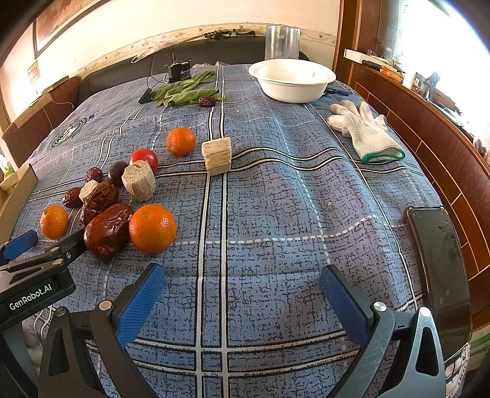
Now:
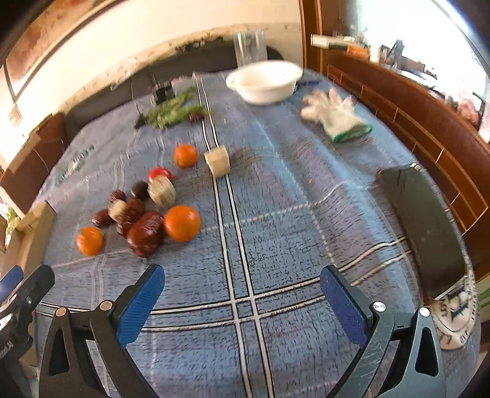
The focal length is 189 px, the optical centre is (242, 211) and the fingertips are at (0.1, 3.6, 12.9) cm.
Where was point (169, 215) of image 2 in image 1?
[138, 214]
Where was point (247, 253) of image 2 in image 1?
[229, 290]
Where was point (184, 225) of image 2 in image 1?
[152, 232]
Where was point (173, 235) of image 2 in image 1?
[137, 242]
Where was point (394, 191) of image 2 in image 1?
[421, 236]
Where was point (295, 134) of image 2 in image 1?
[318, 142]
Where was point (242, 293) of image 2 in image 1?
[212, 342]
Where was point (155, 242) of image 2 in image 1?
[116, 244]
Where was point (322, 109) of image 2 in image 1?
[351, 121]
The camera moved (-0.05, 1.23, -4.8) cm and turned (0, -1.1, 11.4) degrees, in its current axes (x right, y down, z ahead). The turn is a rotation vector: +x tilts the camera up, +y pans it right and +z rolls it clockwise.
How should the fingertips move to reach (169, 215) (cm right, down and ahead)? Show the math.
Same point in image 1: (138, 214)
Lens distortion: too large to triangulate
Depth ≈ 16.0 cm
Right of the camera ≈ -6.5 cm
Down from the camera ≈ 0.3 cm
From the fingertips = (right, down, depth) - fingertips = (-6.5, 0.3, 16.0) - (0.1, 3.6, 12.9) = (-6.6, -3.3, 3.1) cm
Between the fingers? no
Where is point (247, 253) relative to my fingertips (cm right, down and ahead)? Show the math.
Same point in image 1: (229, 290)
Lens distortion: small
With the camera's turn undone = (229, 290) rotated by (0, 1.1, -11.4) degrees = (248, 291)
Shift in y = 291 - 253 = 38 px
Pixels from centre = 291 - 211 = 80 px
Depth = (focal length * move down - pixels from centre * move ahead) / shift = (189 * 1.23 - 80 * (-4.8)) / 38 = (232.47 - (-384)) / 38 = 616.47 / 38 = 16.2 cm
Right of the camera = (x - centre x) * depth / focal length = (247 - 242) * 16.2 / 189 = 0.4 cm
Down from the camera = (y - centre y) * depth / focal length = (253 - 211) * 16.2 / 189 = 3.6 cm
From the fingertips = (right, down, depth) - fingertips = (0.4, 3.6, 16.2) - (0.1, 3.6, 12.9) = (0.3, 0.0, 3.3) cm
Between the fingers? no
